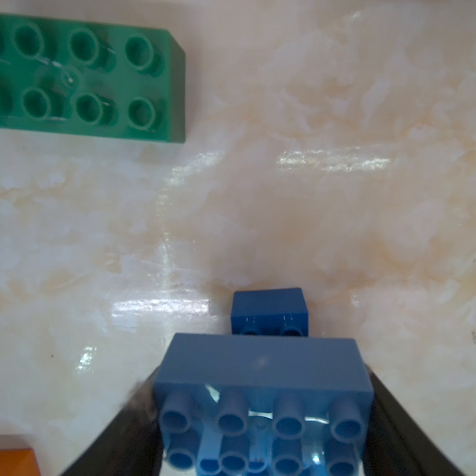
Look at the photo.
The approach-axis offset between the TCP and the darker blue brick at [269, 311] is 2.0 cm.
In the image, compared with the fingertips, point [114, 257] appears higher.
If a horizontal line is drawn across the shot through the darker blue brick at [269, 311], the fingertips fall below it.
